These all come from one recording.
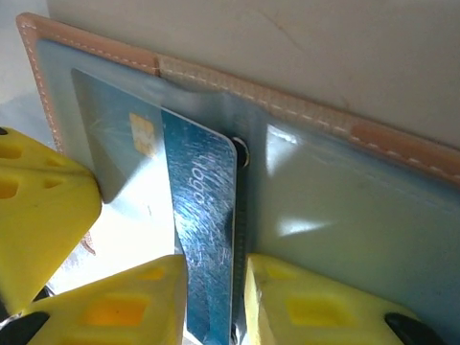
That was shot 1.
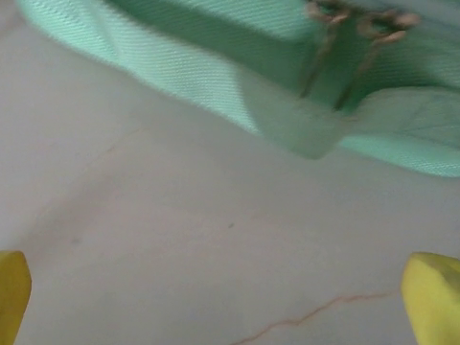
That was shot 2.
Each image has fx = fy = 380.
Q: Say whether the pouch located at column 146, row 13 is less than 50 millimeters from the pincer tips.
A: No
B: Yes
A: A
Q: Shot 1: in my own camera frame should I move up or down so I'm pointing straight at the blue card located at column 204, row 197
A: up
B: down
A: A
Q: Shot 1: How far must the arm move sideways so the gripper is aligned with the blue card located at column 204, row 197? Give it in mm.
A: Left 3 millimeters.
